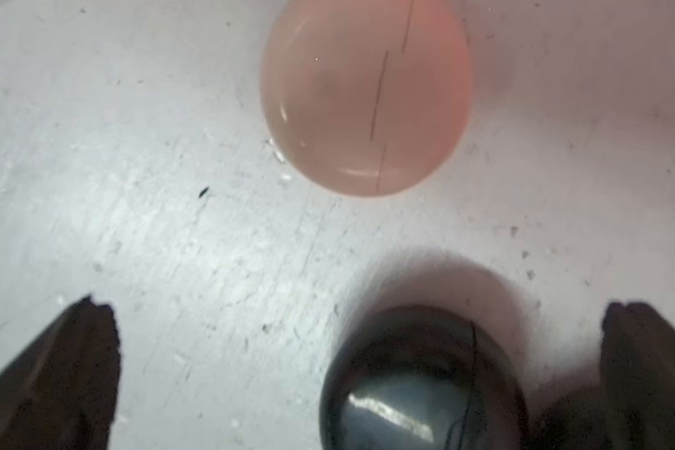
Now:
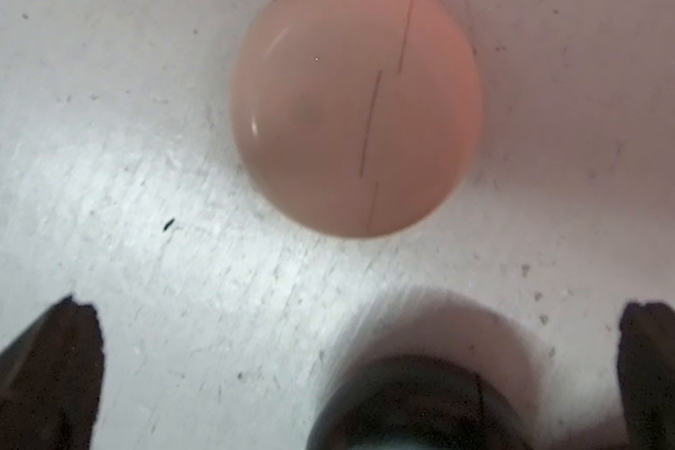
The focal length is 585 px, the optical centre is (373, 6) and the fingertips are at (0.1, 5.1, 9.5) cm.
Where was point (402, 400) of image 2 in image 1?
[406, 340]
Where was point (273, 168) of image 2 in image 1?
[296, 137]
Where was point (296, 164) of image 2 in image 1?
[316, 133]
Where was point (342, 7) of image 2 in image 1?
[354, 1]
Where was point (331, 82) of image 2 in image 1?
[345, 65]
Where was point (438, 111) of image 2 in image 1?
[436, 91]
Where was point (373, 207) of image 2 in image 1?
[381, 169]
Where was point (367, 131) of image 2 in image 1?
[376, 107]
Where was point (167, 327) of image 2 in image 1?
[200, 284]
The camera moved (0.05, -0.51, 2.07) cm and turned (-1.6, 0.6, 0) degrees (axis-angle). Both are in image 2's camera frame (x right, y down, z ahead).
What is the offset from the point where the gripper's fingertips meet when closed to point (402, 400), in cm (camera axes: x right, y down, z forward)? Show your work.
Same point in image 1: (406, 340)
Lens distortion: small
Without the rotation = (406, 340) rotated by (1.6, -0.6, 0) degrees = (399, 319)
Parallax in y = 319 − 400 = -81 px
Pixels from centre = 319 − 6 = 313 px
Depth = (focal length × move down − pixels from centre × move ahead) ÷ parallax = (585 × (-0.51) − 313 × 2.07) ÷ (-81) = (-298.35 − 647.91) ÷ (-81) = -946.26 ÷ (-81) = 11.7 cm
Right of the camera ≈ 0.6 cm
Down from the camera ≈ 7.4 cm
Offset = (right, down, depth) − fingertips = (0.6, 7.4, 11.7) − (0.1, 5.1, 9.5) = (0.5, 2.3, 2.2) cm
Between the fingers? no
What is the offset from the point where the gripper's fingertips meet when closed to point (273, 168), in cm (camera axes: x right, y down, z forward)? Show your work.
Same point in image 1: (296, 137)
Lens distortion: small
Without the rotation = (296, 137) rotated by (1.6, -0.6, 0) degrees = (290, 120)
Parallax in y = 120 − 168 = -48 px
Pixels from centre = 120 − 6 = 114 px
Depth = (focal length × move down − pixels from centre × move ahead) ÷ parallax = (585 × (-0.51) − 114 × 2.07) ÷ (-48) = (-298.35 − 235.98) ÷ (-48) = -534.33 ÷ (-48) = 11.1 cm
Right of the camera ≈ -1.9 cm
Down from the camera ≈ 2.9 cm
Offset = (right, down, depth) − fingertips = (-1.9, 2.9, 11.1) − (0.1, 5.1, 9.5) = (-2.0, -2.2, 1.6) cm
Between the fingers? no
